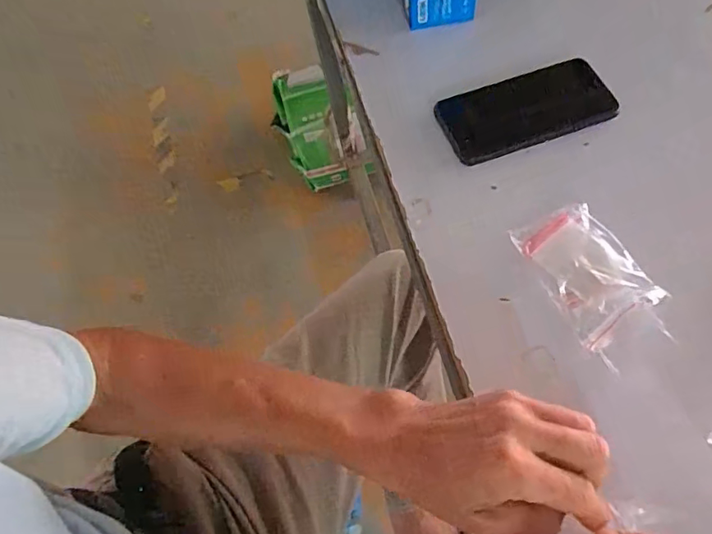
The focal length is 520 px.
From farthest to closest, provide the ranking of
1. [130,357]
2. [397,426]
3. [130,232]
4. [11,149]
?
1. [130,232]
2. [11,149]
3. [130,357]
4. [397,426]

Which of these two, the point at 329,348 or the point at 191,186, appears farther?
the point at 191,186

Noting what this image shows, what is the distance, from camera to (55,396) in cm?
33.4

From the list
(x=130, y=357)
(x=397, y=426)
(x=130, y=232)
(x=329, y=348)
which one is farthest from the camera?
(x=130, y=232)

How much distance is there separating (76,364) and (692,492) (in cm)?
41.6

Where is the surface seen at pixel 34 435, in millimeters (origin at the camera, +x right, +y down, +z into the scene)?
(-191, 101, 327)

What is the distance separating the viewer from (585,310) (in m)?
0.380

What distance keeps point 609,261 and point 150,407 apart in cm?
35.1

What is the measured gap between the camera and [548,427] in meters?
0.277

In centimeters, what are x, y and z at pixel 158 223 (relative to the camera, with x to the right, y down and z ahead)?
(-59.3, -12.8, 165.2)

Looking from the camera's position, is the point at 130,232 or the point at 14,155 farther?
the point at 130,232

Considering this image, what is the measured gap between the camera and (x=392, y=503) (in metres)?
0.737

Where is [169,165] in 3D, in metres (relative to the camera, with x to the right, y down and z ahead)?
(-0.564, -0.307, 1.668)

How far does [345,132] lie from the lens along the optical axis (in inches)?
48.57

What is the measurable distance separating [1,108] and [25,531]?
1.414 metres

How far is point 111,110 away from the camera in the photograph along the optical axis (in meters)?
1.576

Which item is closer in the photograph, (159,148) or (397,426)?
(397,426)

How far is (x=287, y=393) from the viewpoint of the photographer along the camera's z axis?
1.171 ft

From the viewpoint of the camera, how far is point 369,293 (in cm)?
62.1

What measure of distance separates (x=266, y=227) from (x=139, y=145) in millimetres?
453

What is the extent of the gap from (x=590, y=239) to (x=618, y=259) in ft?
0.092

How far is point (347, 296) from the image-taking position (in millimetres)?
626

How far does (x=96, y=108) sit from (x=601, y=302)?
158.3 centimetres
